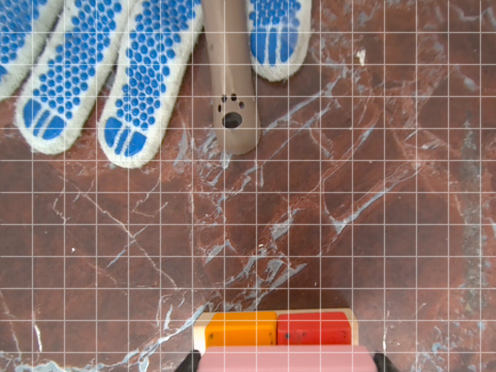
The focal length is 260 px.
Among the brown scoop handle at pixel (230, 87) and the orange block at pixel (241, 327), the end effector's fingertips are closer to the orange block.
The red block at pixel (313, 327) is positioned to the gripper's right.
